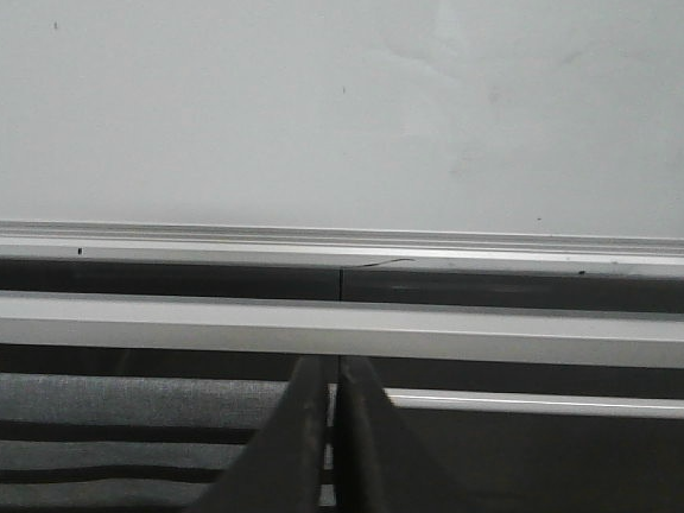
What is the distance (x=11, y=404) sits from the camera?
0.33 m

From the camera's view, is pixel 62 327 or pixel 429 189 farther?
pixel 62 327

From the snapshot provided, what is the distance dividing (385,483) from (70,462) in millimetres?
349

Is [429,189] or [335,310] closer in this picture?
[429,189]

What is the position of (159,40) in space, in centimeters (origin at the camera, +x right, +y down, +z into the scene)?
(-6.6, -7.8, 20.9)

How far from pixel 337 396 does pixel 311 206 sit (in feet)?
0.52

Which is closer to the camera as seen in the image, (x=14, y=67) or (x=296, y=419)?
(x=296, y=419)

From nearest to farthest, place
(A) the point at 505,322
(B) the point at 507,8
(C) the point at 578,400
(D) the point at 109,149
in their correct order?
(B) the point at 507,8 → (D) the point at 109,149 → (A) the point at 505,322 → (C) the point at 578,400

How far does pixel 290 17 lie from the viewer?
0.20 m

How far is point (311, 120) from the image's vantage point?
0.23 m

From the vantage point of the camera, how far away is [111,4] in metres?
0.20

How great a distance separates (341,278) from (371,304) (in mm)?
26

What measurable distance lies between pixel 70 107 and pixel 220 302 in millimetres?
115

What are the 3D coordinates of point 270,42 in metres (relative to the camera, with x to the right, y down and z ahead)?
(-0.026, -0.077, 0.207)

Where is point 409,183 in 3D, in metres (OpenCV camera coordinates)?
(0.028, -0.030, 0.242)

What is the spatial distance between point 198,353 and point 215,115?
5.50 inches

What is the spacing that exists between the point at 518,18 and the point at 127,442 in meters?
0.30

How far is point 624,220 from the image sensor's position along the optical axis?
0.821 feet

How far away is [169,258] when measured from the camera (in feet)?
0.87

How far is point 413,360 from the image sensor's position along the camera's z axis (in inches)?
12.22

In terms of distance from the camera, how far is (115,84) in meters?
0.22

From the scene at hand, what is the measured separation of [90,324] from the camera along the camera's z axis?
291 mm

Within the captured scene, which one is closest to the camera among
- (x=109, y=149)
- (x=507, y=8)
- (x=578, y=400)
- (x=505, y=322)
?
(x=507, y=8)
